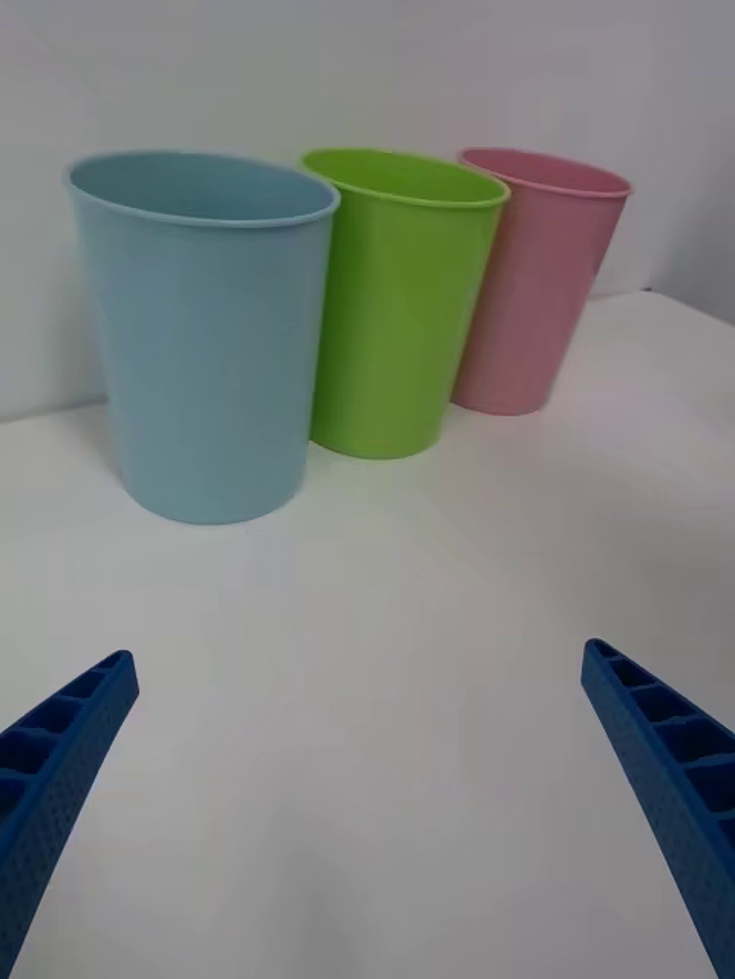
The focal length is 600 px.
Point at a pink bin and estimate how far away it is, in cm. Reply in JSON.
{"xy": [536, 285], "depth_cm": 53.8}
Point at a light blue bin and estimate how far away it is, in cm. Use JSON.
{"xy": [199, 329], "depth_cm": 33.0}
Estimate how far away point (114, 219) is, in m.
0.290
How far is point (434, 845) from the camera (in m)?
0.298
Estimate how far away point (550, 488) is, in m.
0.537
